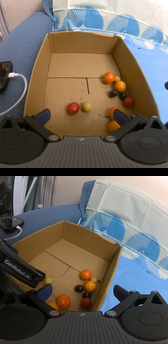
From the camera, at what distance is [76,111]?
0.806 ft

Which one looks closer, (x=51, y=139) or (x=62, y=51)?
(x=51, y=139)

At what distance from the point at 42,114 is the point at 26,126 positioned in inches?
1.26

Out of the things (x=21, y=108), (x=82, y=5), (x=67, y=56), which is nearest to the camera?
(x=21, y=108)

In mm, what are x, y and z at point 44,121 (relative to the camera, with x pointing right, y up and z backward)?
(-52, -49, -112)

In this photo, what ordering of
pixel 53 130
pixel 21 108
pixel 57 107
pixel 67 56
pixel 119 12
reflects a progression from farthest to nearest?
pixel 119 12 > pixel 67 56 > pixel 57 107 > pixel 53 130 > pixel 21 108

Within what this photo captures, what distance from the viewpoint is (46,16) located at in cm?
42.7

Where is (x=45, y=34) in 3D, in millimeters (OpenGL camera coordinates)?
(-165, 215, -348)

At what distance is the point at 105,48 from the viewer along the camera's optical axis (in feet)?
1.285

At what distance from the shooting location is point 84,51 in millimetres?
400

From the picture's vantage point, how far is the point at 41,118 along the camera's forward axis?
0.344 feet

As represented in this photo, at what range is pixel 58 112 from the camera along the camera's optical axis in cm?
25.6

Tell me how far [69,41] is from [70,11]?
11.02 inches

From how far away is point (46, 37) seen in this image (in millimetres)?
286

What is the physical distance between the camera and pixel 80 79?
33.1 centimetres

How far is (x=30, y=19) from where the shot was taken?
0.363 meters

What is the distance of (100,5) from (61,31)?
373 mm

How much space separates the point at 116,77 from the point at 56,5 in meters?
0.534

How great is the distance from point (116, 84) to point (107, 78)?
0.036 m

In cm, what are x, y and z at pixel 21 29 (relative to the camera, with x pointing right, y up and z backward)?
(-25.8, 22.7, -28.9)

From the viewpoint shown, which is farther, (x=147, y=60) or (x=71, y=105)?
(x=147, y=60)

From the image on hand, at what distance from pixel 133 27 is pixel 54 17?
1.834 ft
